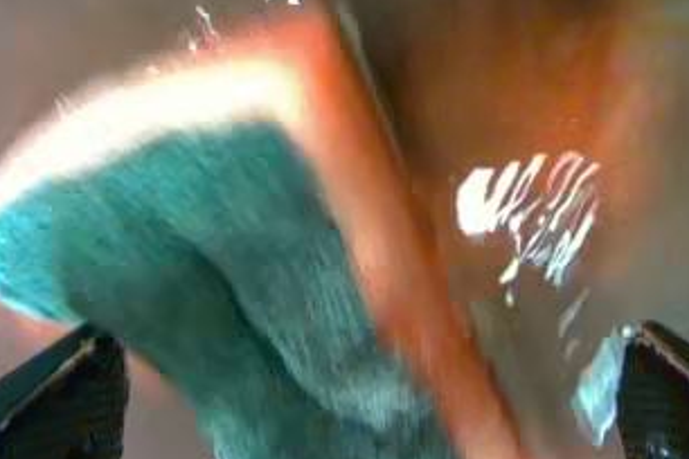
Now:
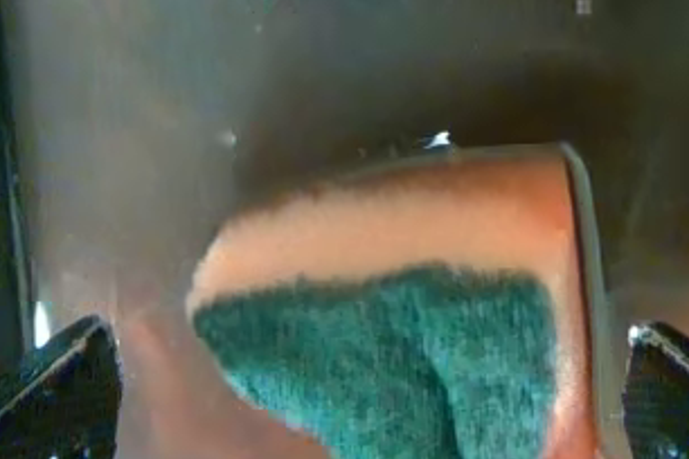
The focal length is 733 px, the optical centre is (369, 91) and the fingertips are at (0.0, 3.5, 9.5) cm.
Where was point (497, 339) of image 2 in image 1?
[241, 194]
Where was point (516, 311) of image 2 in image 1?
[254, 157]
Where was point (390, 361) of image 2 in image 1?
[143, 245]
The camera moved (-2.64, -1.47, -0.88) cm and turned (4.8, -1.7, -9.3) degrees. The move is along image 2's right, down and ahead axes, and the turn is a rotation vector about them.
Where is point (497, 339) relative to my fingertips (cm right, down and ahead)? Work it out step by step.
Match in image 1: (241, 194)
Lens distortion: small
Without the rotation = (241, 194) rotated by (-4.8, 1.7, 9.3) degrees = (241, 236)
Shift in x = 241 - 497 = -256 px
Pixels from centre = 241 - 369 = -128 px
Depth = (focal length × move right - pixels from centre × move ahead) / shift = (733 × (-2.64) - (-128) × (-0.88)) / (-256) = (-1935.12 - 112.64) / (-256) = -2047.76 / (-256) = 8.0 cm
Right of the camera = (x - centre x) × depth / focal length = (497 - 369) × 8.0 / 733 = 1.4 cm
Down from the camera = (y - centre y) × depth / focal length = (339 - 91) × 8.0 / 733 = 2.7 cm
From the fingertips = (right, down, depth) - fingertips = (1.4, 2.7, 8.0) - (0.0, 3.5, 9.5) = (1.4, -0.8, -1.5) cm
Between the fingers? maybe
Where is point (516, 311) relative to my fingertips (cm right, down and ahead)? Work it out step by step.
Match in image 1: (254, 157)
Lens distortion: small
Without the rotation = (254, 157) rotated by (-4.8, 1.7, 9.3) degrees = (261, 201)
Shift in x = 261 - 516 = -255 px
Pixels from centre = 261 - 369 = -108 px
Depth = (focal length × move right - pixels from centre × move ahead) / shift = (733 × (-2.64) - (-108) × (-0.88)) / (-255) = (-1935.12 - 95.04) / (-255) = -2030.16 / (-255) = 8.0 cm
Right of the camera = (x - centre x) × depth / focal length = (516 - 369) × 8.0 / 733 = 1.6 cm
Down from the camera = (y - centre y) × depth / focal length = (311 - 91) × 8.0 / 733 = 2.4 cm
From the fingertips = (right, down, depth) - fingertips = (1.6, 2.4, 8.0) - (0.0, 3.5, 9.5) = (1.6, -1.1, -1.5) cm
Between the fingers? maybe
